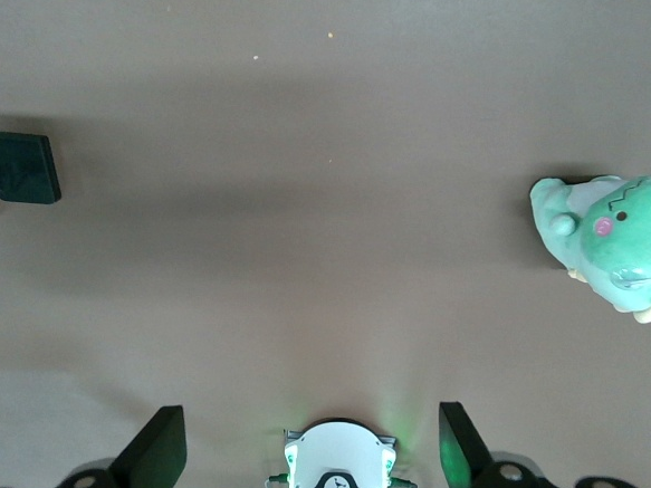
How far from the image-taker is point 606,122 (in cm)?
46.7

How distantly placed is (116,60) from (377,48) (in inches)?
11.21

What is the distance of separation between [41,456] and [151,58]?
2.478 feet

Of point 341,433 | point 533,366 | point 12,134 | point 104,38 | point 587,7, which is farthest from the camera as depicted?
point 341,433

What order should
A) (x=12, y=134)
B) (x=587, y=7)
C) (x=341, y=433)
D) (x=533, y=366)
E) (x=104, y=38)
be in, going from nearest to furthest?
(x=587, y=7) < (x=104, y=38) < (x=12, y=134) < (x=533, y=366) < (x=341, y=433)

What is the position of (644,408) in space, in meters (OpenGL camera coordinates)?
(0.499, -0.257, -0.646)

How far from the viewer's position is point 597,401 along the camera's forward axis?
64.6 cm

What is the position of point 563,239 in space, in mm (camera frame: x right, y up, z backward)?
(250, 5, -443)

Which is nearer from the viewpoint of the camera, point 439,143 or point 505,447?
point 439,143

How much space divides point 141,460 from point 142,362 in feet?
2.04

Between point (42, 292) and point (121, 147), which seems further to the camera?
point (42, 292)

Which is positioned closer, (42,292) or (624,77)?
(624,77)

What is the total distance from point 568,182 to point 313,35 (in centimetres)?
33.7

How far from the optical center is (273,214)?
549 mm

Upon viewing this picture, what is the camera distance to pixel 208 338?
647 mm

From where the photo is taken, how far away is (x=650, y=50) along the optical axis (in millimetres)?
433

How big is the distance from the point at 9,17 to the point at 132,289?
0.34m

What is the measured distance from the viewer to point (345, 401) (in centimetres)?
68.3

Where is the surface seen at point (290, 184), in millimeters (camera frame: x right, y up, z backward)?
(-42, 72, -529)

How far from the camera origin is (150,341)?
65.8 cm

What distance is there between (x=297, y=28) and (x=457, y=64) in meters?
0.17

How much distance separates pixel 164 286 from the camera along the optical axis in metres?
0.61

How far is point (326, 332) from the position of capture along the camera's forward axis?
625mm
